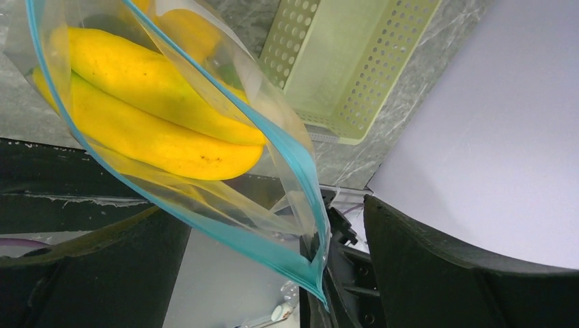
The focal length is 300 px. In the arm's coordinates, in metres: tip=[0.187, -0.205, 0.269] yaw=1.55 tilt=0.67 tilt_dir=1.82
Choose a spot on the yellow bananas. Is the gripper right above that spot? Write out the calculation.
Yellow bananas: pixel (150, 130)
Going straight down, the gripper lands at: (215, 136)
Error right in the picture ≈ -0.034 m
Error up in the picture ≈ 0.008 m
Picture right, in the arm's axes = (cos(yaw), sin(yaw)) = (cos(1.55), sin(1.55)) = (0.021, 1.000)
Picture up, in the arm's axes = (-sin(yaw), cos(yaw)) = (-1.000, 0.021)
Move = error right × picture right + error up × picture up = -0.034 × (0.021, 1.000) + 0.008 × (-1.000, 0.021) = (-0.009, -0.034) m
Target = tip + move = (0.187, -0.205) + (-0.009, -0.034) = (0.178, -0.239) m
Length of the move = √((-0.009)² + (-0.034)²) = 0.035 m
Lined up (within 0.02 m)? 0.035 ≥ 0.02, so no
